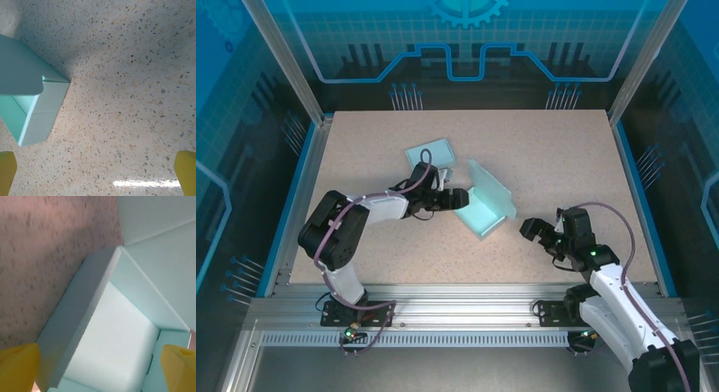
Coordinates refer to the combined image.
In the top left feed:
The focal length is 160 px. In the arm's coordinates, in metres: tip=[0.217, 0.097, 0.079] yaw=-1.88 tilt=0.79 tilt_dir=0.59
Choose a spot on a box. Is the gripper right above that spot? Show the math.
Box: pixel (38, 114)
Going straight down, the gripper lands at: (141, 136)
Error right in the picture: about -0.116 m
Error up in the picture: about 0.016 m
Picture right, in the arm's axes = (cos(yaw), sin(yaw)) = (cos(-1.88), sin(-1.88)) = (-0.304, -0.953)
Picture up, in the arm's axes = (-sin(yaw), cos(yaw)) = (0.953, -0.304)
Move = error right * picture right + error up * picture up = -0.116 * (-0.304, -0.953) + 0.016 * (0.953, -0.304) = (0.051, 0.106) m
Goal = tip + move = (0.217, 0.097) + (0.051, 0.106) = (0.268, 0.203) m
Distance to move = sqrt(0.051^2 + 0.106^2) = 0.118 m
Lined up (within 0.02 m)? 0.118 >= 0.02, so no
